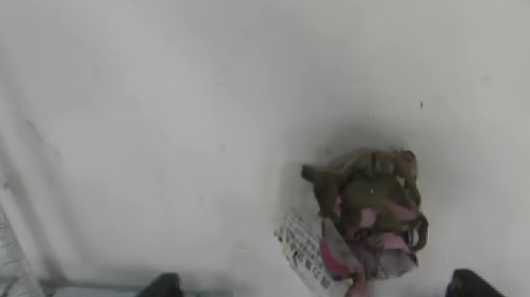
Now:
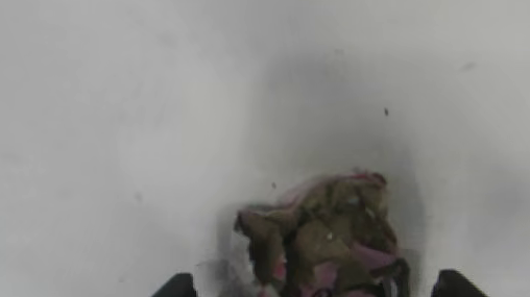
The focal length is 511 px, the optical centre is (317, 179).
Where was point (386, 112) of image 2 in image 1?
[421, 104]
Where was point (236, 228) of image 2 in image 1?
[302, 176]
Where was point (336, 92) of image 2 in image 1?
[386, 85]
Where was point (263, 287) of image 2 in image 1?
[323, 218]
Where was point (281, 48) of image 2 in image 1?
[351, 46]
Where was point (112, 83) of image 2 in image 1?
[221, 56]
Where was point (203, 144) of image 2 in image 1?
[281, 112]
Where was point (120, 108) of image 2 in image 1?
[223, 76]
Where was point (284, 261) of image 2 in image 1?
[340, 202]
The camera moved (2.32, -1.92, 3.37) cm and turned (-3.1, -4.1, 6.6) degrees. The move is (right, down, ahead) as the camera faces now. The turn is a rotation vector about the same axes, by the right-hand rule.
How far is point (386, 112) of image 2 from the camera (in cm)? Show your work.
Match in image 1: (421, 104)
Lens distortion: small
With the camera's turn undone = (421, 104) rotated by (3.1, 4.1, -6.6) degrees = (450, 60)
Disparity in x = 450 - 386 = 64 px
Pixels from centre = 450 - 317 = 133 px
Depth = (focal length * move right - pixels from centre * move ahead) / disparity = (511 * 2.32 - 133 * 3.37) / 64 = (1185.52 - 448.21) / 64 = 737.31 / 64 = 11.5 cm
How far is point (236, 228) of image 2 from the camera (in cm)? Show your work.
Match in image 1: (302, 176)
Lens distortion: small
With the camera's turn undone = (302, 176) rotated by (3.1, 4.1, -6.6) degrees = (337, 148)
Disparity in x = 337 - 236 = 101 px
Pixels from centre = 337 - 317 = 20 px
Depth = (focal length * move right - pixels from centre * move ahead) / disparity = (511 * 2.32 - 20 * 3.37) / 101 = (1185.52 - 67.4) / 101 = 1118.12 / 101 = 11.1 cm
